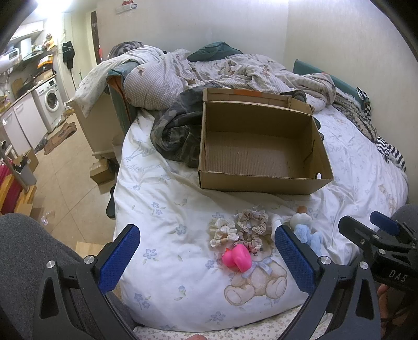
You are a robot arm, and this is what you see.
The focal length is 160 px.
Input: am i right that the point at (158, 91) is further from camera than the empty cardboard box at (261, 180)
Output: yes
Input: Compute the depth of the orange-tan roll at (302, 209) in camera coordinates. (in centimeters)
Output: Approximately 31.3 centimeters.
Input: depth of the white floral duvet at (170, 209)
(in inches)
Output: The camera is 12.3 inches from the white floral duvet at (170, 209).
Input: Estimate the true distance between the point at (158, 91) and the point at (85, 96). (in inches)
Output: That's roughly 18.9 inches.
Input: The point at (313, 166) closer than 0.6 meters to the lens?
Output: yes
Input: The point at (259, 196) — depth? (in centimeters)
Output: About 33.6 centimeters from the camera.
